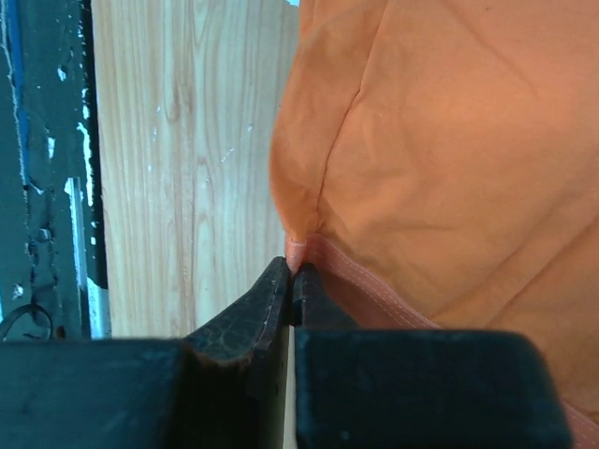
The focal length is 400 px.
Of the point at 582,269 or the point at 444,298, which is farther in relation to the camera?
the point at 444,298

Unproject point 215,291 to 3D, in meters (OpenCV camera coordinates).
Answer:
(-0.038, 0.030, 0.184)

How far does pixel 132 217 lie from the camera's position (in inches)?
8.18

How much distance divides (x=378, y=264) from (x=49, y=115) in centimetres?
21.0

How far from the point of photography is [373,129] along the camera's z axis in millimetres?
131

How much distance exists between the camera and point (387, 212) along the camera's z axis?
13.2 cm

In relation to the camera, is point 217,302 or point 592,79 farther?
point 217,302

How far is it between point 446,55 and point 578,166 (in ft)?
0.154

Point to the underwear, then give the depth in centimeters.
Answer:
(498,168), 11.2 centimeters

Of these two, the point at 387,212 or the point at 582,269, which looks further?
the point at 387,212

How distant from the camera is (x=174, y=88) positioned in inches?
6.99

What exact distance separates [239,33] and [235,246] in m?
0.086

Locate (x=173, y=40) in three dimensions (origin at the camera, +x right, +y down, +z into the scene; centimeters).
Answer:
(-5.4, -7.9, 17.4)

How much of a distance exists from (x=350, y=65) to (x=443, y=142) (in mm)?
40

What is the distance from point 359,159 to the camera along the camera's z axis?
135mm

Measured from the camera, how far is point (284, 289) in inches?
4.42

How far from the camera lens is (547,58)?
10.1 cm

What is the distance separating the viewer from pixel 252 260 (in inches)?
6.70
